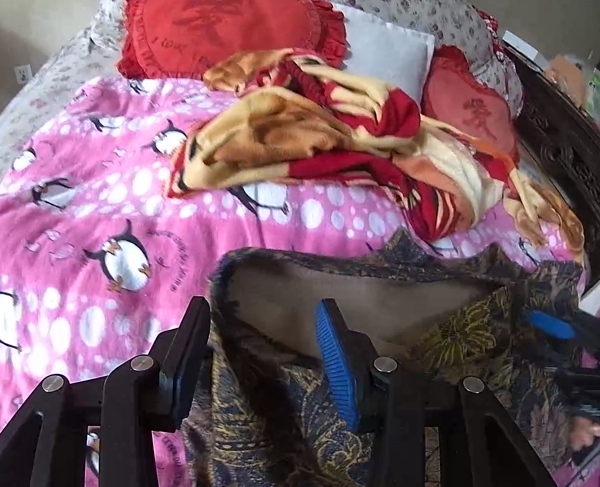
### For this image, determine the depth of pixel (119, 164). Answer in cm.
25.7cm

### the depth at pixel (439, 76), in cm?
69.4cm

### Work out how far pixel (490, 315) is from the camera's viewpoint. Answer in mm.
202mm

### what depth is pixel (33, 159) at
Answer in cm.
23.8cm

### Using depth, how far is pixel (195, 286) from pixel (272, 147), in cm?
11.8cm

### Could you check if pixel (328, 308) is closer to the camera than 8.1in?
yep

